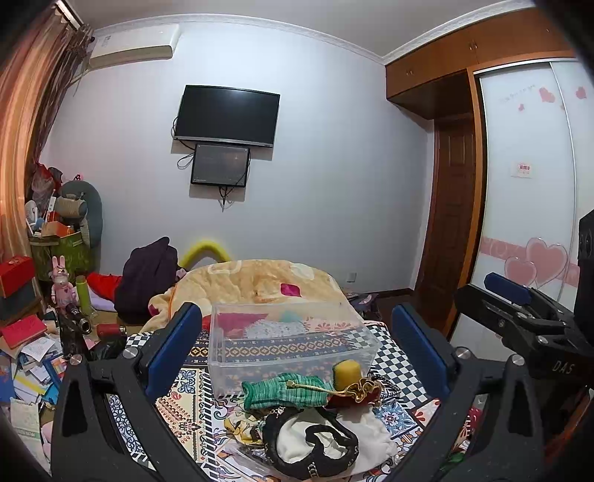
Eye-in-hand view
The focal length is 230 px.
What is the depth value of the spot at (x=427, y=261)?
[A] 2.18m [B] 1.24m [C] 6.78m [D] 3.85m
A

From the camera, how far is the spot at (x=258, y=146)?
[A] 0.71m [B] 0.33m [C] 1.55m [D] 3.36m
C

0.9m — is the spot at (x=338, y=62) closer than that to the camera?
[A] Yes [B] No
B

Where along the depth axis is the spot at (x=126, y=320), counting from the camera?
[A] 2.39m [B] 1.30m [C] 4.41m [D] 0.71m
D

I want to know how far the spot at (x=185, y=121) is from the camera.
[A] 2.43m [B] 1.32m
B

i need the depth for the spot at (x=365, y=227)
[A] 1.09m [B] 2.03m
B

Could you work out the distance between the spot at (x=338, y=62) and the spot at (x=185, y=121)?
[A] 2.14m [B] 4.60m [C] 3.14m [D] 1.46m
D

